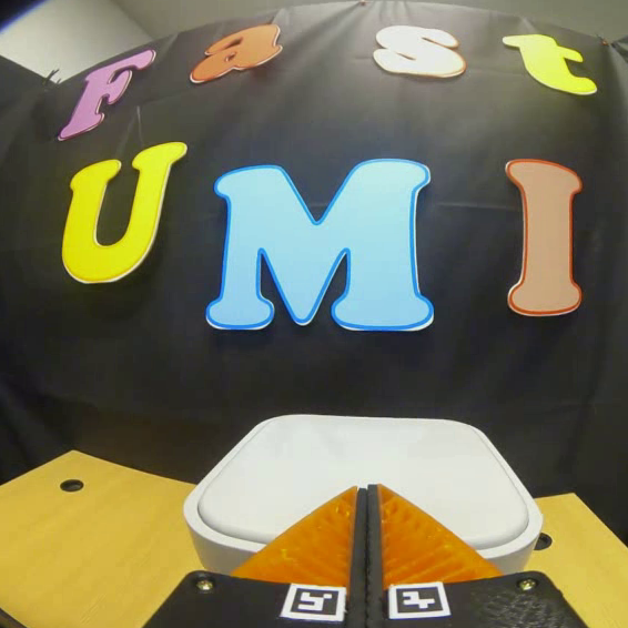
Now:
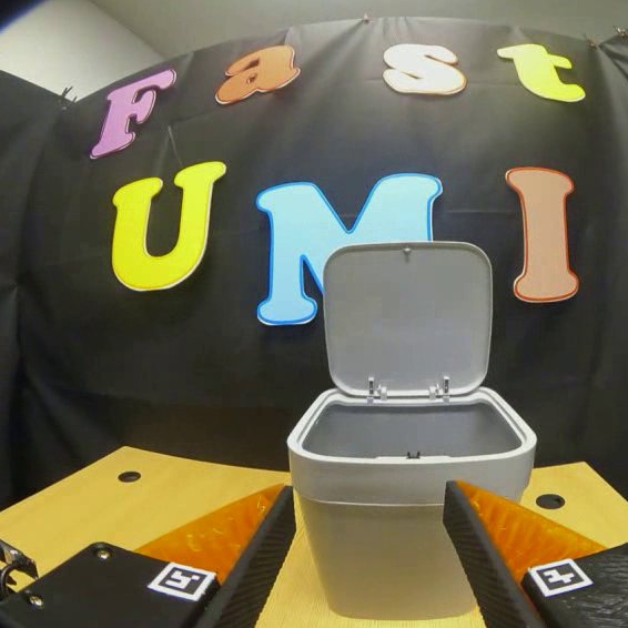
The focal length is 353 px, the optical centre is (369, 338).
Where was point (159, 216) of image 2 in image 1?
[112, 201]
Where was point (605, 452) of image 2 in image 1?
[597, 482]
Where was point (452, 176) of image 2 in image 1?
[443, 166]
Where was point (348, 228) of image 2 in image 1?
[317, 218]
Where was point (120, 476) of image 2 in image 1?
[62, 484]
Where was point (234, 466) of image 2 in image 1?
[179, 480]
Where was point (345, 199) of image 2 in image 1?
[316, 185]
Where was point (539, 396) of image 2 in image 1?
[530, 420]
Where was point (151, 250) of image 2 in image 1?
[100, 238]
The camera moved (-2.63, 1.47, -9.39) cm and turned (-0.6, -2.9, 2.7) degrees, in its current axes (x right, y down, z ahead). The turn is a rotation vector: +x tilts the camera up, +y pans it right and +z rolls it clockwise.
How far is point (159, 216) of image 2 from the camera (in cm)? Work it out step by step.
Match in image 1: (112, 201)
Lens distortion: too large to triangulate
Depth by eye: about 59.0 cm
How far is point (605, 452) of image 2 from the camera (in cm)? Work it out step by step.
Match in image 1: (597, 482)
Lens distortion: too large to triangulate
Depth by eye: about 63.2 cm
